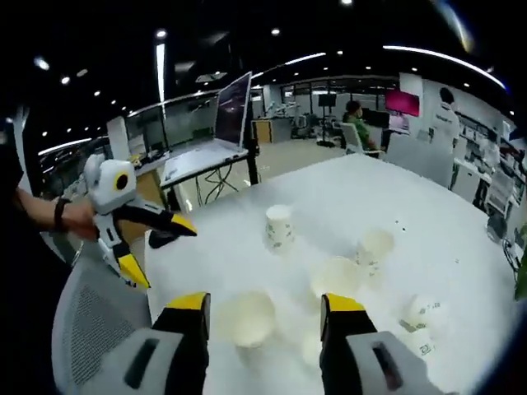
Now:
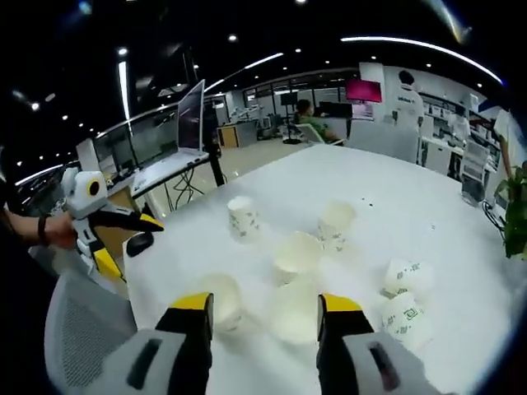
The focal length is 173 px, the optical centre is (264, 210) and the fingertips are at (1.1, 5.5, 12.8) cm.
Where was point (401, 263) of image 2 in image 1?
[425, 299]
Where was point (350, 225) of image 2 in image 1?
[386, 254]
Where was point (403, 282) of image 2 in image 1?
[423, 318]
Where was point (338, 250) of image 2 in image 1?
[370, 275]
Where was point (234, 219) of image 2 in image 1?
[271, 229]
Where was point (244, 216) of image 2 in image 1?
[281, 227]
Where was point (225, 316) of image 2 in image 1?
[260, 338]
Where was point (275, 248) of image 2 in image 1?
[311, 267]
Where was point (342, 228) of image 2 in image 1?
[379, 256]
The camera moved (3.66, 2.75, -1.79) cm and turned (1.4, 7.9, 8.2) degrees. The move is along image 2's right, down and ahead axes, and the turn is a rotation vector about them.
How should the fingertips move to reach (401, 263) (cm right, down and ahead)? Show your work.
Match in image 1: (425, 299)
Lens distortion: too large to triangulate
Depth ≈ 19.2 cm
Right of the camera ≈ 20.6 cm
Down from the camera ≈ 8.1 cm
Offset = (right, down, depth) - fingertips = (20.6, 8.1, 19.2) - (1.1, 5.5, 12.8) = (19.5, 2.6, 6.4) cm
Is that point where the fingertips would close? no
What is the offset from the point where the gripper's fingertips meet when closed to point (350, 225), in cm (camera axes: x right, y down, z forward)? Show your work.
Match in image 1: (386, 254)
Lens distortion: too large to triangulate
Depth ≈ 25.7 cm
Right of the camera ≈ 13.9 cm
Down from the camera ≈ 2.5 cm
Offset = (right, down, depth) - fingertips = (13.9, 2.5, 25.7) - (1.1, 5.5, 12.8) = (12.8, -3.0, 12.9) cm
Is that point where the fingertips would close? no
